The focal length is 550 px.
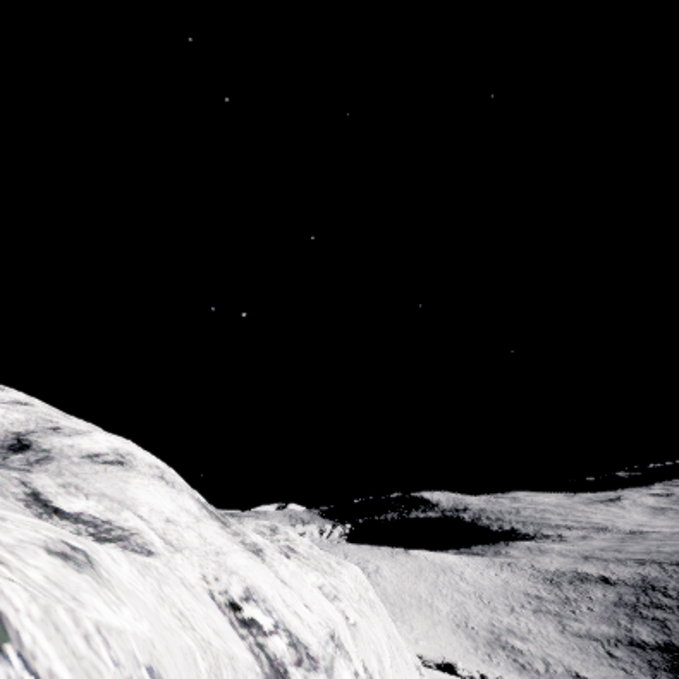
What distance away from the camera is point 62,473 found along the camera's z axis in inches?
176

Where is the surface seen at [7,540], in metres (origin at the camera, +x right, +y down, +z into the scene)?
(-1.32, 0.84, 2.36)

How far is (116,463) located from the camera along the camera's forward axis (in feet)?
16.9

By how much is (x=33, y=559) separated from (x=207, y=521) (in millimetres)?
2942

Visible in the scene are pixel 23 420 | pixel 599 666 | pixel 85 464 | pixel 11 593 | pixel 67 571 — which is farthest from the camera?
pixel 599 666

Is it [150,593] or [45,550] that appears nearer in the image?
[45,550]

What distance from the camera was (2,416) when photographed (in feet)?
17.3

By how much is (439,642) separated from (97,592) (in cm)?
6633

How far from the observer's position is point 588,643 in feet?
201

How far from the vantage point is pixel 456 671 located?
800 inches

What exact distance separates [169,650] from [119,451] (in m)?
3.15

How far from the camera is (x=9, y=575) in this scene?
197cm

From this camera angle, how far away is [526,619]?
68.8 m

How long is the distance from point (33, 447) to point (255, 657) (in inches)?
101

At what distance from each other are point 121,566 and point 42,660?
1322mm

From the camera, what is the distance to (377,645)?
23.0ft

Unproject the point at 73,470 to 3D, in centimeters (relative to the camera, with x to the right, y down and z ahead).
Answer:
(-208, 108, 462)

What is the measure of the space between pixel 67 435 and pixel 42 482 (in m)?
1.09

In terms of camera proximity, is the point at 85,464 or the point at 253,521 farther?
the point at 253,521

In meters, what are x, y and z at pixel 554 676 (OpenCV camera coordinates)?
(23.17, 36.31, 53.13)

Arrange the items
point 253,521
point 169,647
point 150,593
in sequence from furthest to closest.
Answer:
point 253,521 → point 150,593 → point 169,647

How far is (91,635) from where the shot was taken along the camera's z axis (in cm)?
203

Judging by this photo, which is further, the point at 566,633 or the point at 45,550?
the point at 566,633
